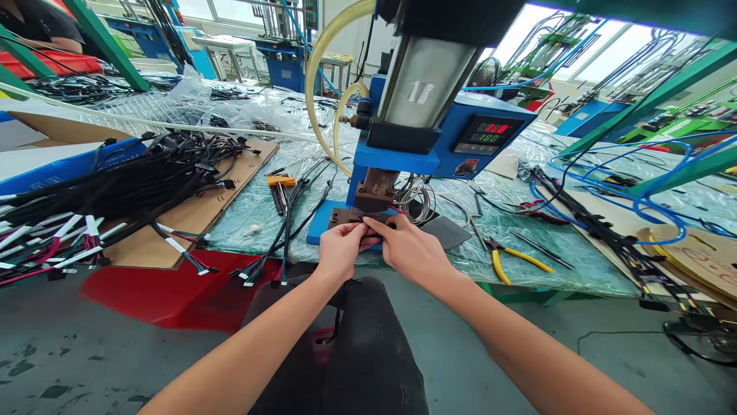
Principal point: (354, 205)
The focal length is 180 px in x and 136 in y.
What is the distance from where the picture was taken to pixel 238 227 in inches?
13.61

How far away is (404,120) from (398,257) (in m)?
0.208

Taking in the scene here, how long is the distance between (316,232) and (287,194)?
0.167 metres

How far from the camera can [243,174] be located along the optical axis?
0.451 m

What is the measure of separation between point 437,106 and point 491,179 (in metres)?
0.616

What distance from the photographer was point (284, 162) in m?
0.546

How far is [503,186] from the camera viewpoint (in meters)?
0.588

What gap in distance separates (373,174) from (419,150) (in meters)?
0.075

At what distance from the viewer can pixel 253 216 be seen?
0.373 m

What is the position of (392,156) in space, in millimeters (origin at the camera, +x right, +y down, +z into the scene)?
(35, -61, 168)

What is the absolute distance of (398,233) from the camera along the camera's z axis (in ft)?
0.848

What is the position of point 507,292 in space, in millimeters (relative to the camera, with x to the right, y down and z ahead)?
(857, 642, 1012)

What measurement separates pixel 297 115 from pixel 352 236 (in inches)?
33.92

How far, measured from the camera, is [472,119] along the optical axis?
0.173m

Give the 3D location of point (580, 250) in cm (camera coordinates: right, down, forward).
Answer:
(52.2, 13.6, 41.5)

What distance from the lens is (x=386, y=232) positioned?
26.9cm

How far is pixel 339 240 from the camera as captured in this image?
0.266 m
